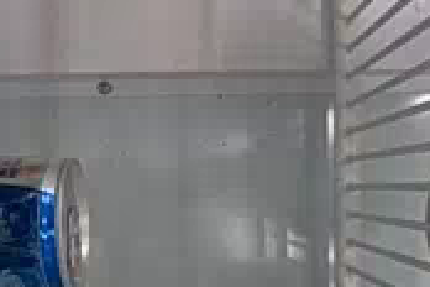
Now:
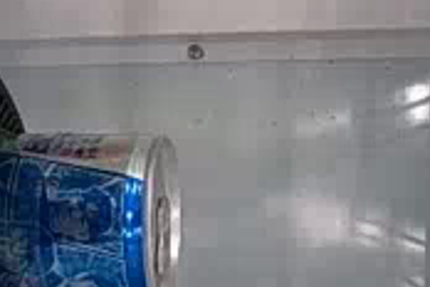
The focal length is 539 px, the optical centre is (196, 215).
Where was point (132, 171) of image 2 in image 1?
[45, 187]
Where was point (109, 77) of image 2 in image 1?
[29, 111]
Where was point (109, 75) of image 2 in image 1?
[29, 108]
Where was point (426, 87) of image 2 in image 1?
[296, 119]
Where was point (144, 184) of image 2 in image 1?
[55, 195]
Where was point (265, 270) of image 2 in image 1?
[171, 276]
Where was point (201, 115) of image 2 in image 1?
[112, 143]
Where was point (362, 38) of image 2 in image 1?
[244, 78]
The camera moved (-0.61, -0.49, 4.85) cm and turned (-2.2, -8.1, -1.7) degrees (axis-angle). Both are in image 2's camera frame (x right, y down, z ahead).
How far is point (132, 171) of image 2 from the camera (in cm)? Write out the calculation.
Match in image 1: (45, 187)
Lens distortion: small
Without the rotation = (45, 187) rotated by (2.2, 8.1, 1.7) degrees = (125, 164)
Parallax in x = 125 − 132 = -7 px, too small to triangulate
Depth ≈ 14.0 cm
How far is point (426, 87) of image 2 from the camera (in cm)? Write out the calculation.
Match in image 1: (296, 119)
Lens distortion: small
Without the rotation = (296, 119) rotated by (2.2, 8.1, 1.7) degrees = (382, 98)
Parallax in x = 382 − 426 = -44 px
Pixels from centre = 382 − 196 = 186 px
Depth = (focal length × move right − pixels from centre × move ahead) ÷ parallax = (539 × (-0.61) − 186 × 4.85) ÷ (-44) = (-328.79 − 902.1) ÷ (-44) = -1230.89 ÷ (-44) = 28.0 cm
